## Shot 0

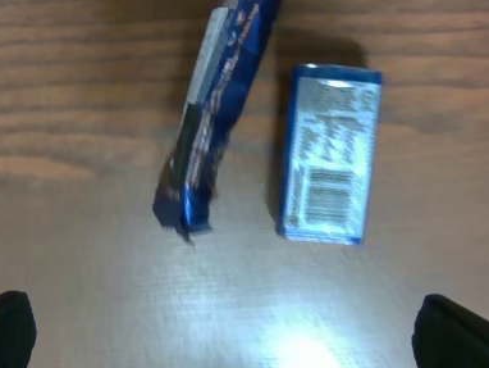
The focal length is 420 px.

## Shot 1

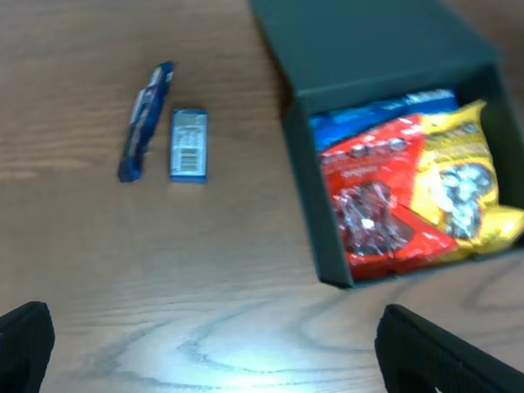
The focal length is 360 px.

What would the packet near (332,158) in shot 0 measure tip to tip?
roughly 3.0 inches
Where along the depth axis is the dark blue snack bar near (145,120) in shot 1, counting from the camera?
roughly 15.0 inches
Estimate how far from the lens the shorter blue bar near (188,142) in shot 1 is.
roughly 15.0 inches
